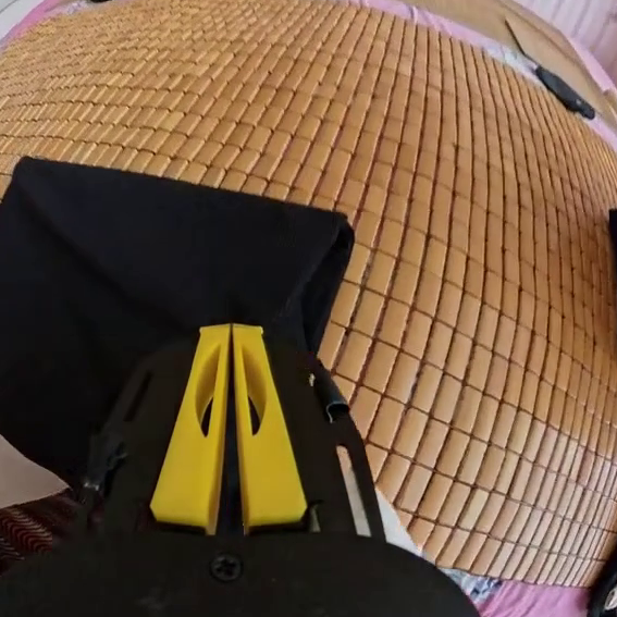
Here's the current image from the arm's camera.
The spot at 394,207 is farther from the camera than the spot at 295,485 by 22.9 centimetres.
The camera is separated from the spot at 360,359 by 24.3 centimetres.
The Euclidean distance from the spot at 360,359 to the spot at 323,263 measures 8.3 centimetres.
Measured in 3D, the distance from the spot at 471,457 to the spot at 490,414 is 4.1 centimetres.
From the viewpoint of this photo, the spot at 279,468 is 6.5 centimetres away.
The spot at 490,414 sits 24.6 centimetres from the camera.
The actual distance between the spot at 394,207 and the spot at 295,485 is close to 28.1 centimetres.
